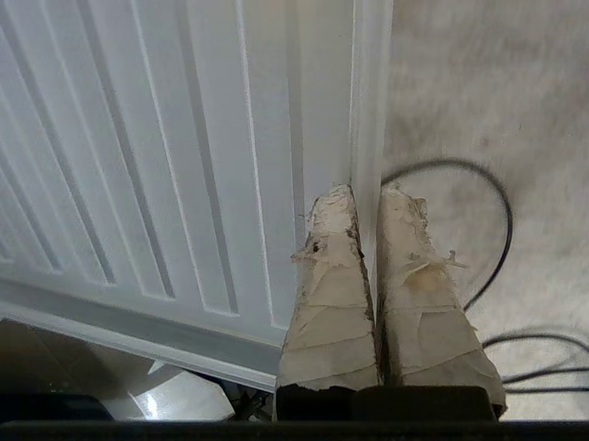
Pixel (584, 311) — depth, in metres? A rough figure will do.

The depth is 0.51 m.

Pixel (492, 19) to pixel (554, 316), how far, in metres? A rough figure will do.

The distance is about 0.40 m.

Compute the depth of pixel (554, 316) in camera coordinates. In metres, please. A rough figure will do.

About 0.52 m.

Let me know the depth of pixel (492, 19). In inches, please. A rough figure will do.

About 15 in.

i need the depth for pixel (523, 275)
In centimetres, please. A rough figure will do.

Maybe 50 cm.

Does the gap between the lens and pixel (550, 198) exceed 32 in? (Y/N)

N

